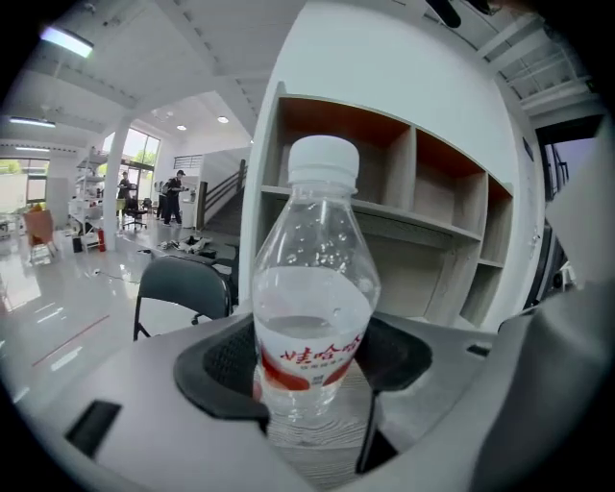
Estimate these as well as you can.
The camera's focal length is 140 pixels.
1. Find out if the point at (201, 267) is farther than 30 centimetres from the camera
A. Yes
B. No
A. Yes
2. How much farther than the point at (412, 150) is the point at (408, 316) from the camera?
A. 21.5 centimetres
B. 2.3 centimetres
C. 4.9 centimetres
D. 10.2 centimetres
A. 21.5 centimetres
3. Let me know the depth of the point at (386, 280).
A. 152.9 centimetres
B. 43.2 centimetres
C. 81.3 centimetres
B. 43.2 centimetres
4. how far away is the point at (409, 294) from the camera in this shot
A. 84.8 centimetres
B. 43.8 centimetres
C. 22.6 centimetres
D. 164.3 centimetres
B. 43.8 centimetres
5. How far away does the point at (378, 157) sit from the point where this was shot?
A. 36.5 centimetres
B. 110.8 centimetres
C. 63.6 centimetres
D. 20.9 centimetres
A. 36.5 centimetres
